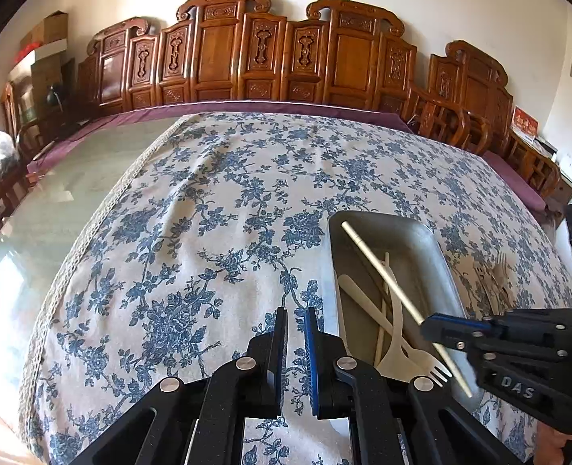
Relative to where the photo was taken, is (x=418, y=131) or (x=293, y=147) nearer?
(x=293, y=147)

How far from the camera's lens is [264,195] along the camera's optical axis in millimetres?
352

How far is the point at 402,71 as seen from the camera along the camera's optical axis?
102.5 cm

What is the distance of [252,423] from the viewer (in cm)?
14.8

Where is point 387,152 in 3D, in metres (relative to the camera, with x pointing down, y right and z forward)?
(-0.184, 0.226, 0.508)

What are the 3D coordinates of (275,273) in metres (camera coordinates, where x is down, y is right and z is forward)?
(0.043, -0.011, 0.254)

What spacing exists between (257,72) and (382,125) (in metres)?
0.68

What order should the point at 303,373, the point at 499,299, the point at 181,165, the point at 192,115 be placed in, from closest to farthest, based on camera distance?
the point at 303,373 < the point at 499,299 < the point at 181,165 < the point at 192,115

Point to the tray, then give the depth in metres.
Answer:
(437, 257), 0.223 metres

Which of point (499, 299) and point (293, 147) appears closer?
point (499, 299)

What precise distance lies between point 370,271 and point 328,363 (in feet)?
0.64

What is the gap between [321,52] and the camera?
102.0 cm

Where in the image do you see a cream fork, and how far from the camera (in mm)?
(422, 360), 175 mm

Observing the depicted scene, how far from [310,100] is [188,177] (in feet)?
3.39

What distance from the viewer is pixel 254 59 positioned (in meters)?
1.05

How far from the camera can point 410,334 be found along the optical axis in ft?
0.68

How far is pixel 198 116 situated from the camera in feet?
1.96

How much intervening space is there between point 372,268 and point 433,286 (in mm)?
72

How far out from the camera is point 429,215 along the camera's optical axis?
0.35m

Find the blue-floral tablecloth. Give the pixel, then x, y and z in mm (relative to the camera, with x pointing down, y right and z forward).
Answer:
[200, 230], at (-4, -105, 294)
